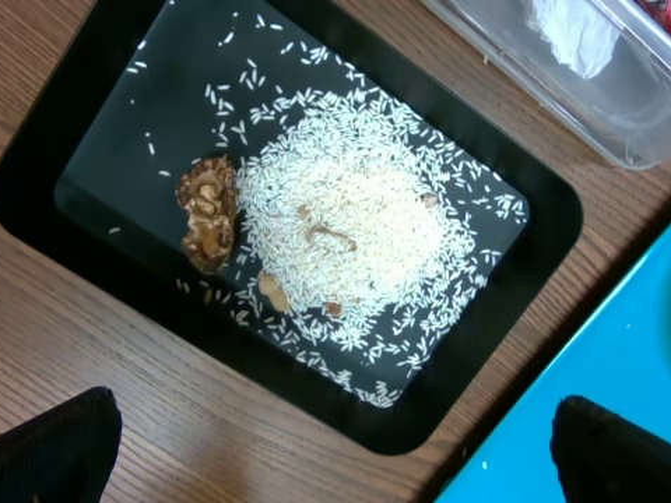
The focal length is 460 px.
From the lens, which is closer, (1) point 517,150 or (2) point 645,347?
(1) point 517,150

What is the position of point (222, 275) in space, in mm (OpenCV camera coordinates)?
(-68, 15, 275)

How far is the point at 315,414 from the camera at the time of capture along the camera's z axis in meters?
0.27

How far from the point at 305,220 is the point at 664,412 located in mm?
282

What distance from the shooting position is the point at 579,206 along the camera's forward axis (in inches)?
9.44

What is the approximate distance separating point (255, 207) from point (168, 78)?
8.6 cm

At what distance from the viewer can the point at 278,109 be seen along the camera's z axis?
0.854 ft

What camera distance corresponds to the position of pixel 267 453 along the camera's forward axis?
30.0 centimetres

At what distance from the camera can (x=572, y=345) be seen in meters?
0.30

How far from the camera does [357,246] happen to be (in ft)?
0.90

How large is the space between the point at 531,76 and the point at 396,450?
9.17 inches

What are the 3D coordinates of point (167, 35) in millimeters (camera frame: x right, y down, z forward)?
(-93, -119, 250)

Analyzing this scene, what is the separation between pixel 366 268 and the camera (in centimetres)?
27.7

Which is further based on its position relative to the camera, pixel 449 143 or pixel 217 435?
pixel 217 435

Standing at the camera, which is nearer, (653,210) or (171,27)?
(171,27)

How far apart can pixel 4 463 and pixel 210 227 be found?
0.635 ft

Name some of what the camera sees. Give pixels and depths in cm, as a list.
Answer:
- black tray (73, 154): 25.7 cm

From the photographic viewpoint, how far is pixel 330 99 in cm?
26.1
